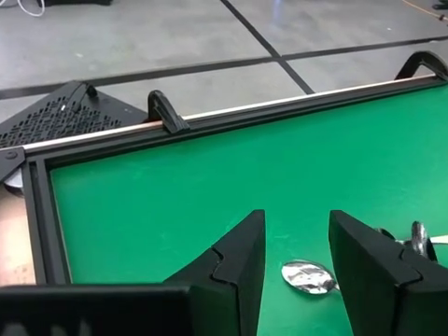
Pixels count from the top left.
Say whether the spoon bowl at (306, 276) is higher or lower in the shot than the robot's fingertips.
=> lower
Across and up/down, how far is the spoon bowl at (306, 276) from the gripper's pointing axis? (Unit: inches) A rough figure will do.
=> right by 1in / down by 6in
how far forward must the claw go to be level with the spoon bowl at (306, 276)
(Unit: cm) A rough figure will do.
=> 15cm
